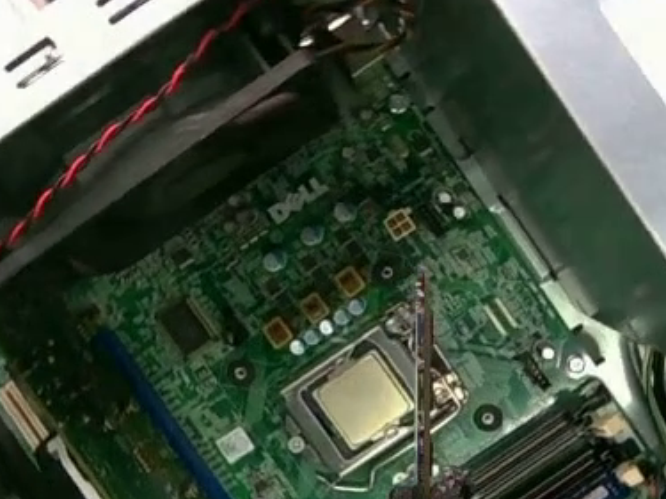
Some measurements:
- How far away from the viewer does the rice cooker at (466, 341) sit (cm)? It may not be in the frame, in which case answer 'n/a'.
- n/a
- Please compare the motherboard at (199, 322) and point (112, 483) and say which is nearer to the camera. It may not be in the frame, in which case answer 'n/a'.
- point (112, 483)
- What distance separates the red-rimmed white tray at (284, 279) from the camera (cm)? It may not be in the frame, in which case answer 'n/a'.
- n/a
